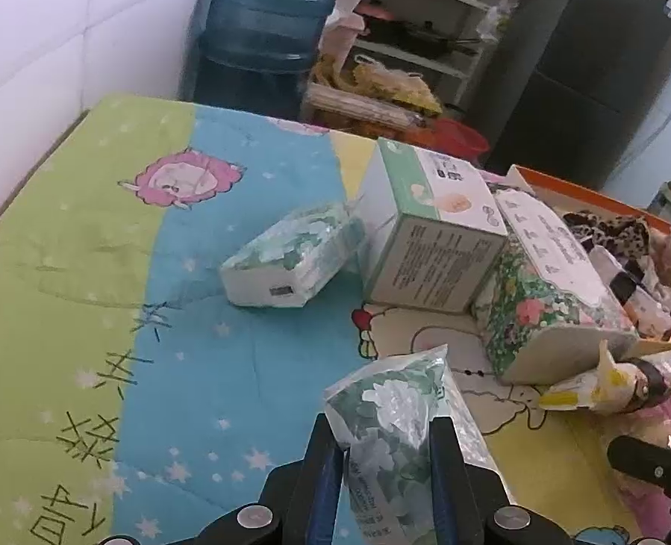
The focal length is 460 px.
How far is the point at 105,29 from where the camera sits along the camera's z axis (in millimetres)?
383

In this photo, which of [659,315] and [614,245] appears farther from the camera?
[614,245]

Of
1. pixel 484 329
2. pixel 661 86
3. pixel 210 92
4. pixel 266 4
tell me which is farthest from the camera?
pixel 661 86

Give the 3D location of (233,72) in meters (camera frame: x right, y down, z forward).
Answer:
(-0.222, -0.420, 0.889)

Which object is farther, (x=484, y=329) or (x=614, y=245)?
(x=614, y=245)

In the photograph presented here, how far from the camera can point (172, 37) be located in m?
0.664

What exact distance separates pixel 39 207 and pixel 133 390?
15.9 cm

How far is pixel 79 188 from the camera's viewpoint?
280mm

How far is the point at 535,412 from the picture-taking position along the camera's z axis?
9.22 inches

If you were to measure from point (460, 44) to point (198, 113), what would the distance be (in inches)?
72.31

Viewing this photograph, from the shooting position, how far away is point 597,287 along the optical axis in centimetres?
24.0

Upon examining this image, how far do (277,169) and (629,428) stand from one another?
304 millimetres

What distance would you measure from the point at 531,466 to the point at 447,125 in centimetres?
126.8

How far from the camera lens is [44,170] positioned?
28.8cm

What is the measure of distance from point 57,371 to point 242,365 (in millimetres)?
91

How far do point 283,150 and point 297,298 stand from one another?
205mm

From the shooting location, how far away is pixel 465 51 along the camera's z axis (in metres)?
1.866

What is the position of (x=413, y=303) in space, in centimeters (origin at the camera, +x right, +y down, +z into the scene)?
(4.5, 1.8, 26.8)

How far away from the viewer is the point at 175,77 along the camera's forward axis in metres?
0.772

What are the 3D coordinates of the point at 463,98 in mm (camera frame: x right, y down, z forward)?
(600, -862, 2080)

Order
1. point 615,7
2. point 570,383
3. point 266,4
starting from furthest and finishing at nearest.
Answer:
point 615,7 > point 266,4 > point 570,383

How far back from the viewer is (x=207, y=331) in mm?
223

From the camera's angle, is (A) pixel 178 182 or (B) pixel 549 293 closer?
(B) pixel 549 293
